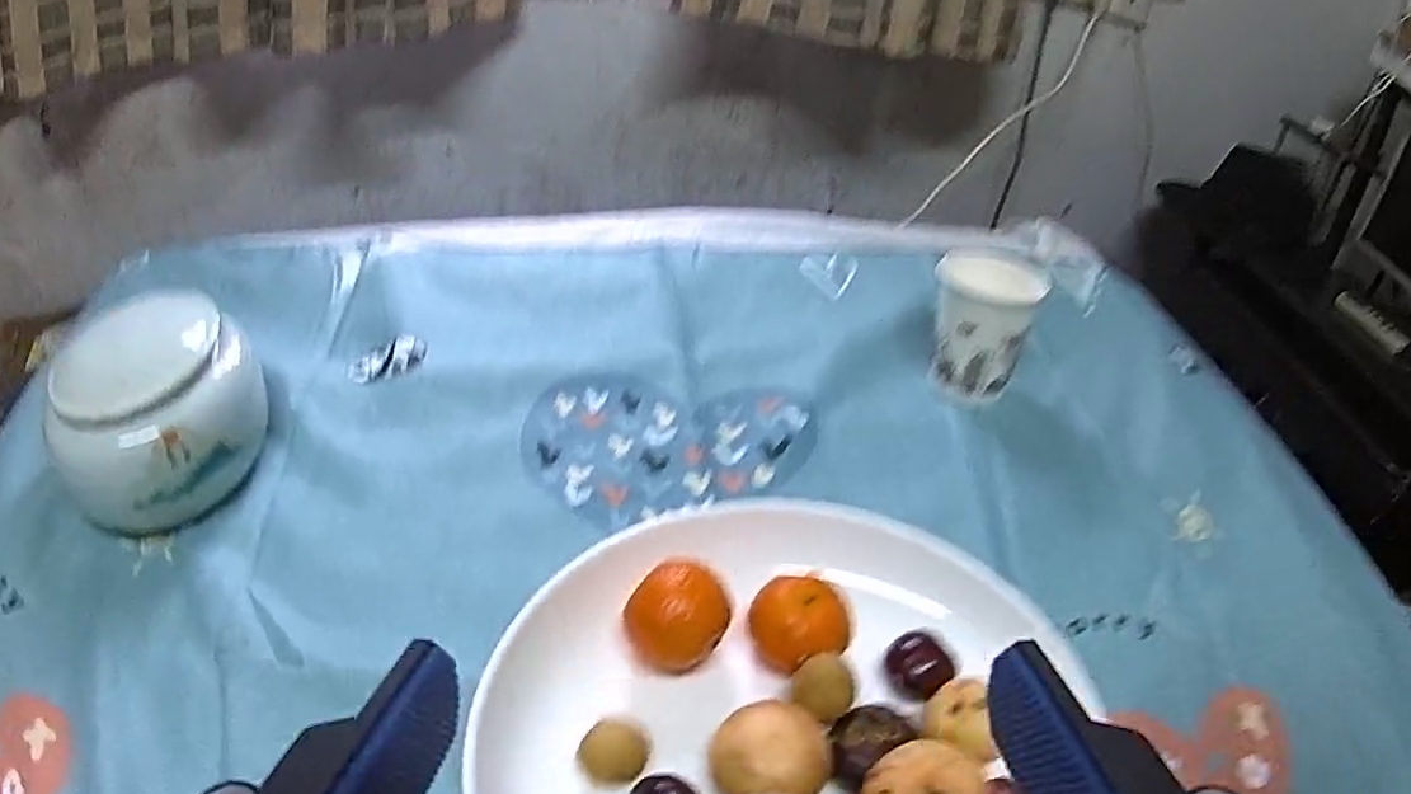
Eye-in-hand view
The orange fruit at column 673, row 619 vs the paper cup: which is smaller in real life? The orange fruit
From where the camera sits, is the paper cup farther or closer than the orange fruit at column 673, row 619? Farther
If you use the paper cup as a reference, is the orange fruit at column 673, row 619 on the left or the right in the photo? Left
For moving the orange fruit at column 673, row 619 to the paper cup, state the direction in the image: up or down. Up
